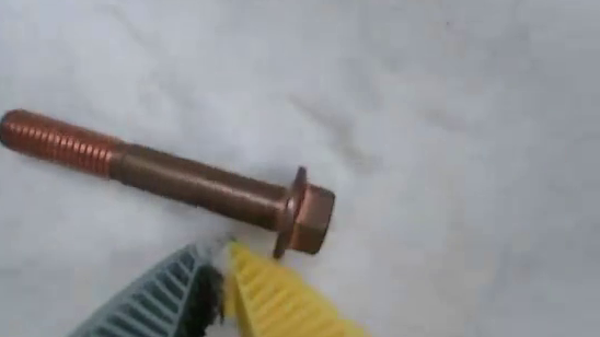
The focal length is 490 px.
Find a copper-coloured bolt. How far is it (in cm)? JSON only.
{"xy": [172, 181], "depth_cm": 11.1}
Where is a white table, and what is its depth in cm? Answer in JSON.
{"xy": [447, 32], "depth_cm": 10.8}
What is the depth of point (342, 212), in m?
0.117
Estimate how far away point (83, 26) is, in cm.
11.4
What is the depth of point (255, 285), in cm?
10.9
